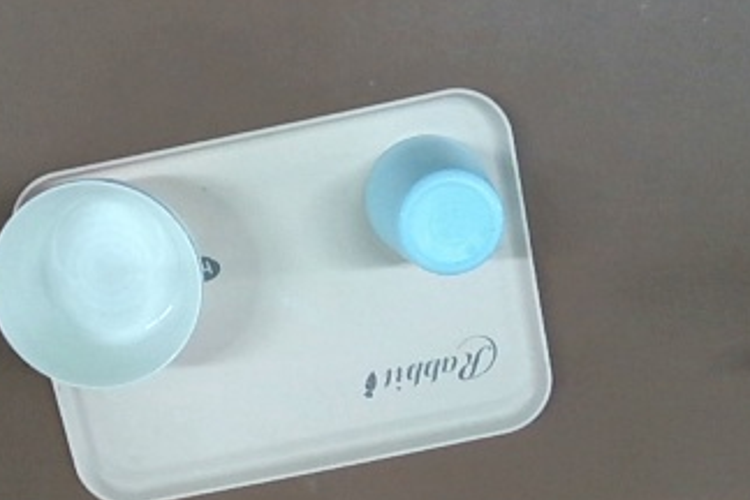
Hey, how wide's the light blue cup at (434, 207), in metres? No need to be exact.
0.06m

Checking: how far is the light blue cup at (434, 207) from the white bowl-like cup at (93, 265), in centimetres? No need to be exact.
21cm

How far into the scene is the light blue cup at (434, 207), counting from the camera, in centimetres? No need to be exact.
46cm

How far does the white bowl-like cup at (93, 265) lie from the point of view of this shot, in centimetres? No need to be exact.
54cm

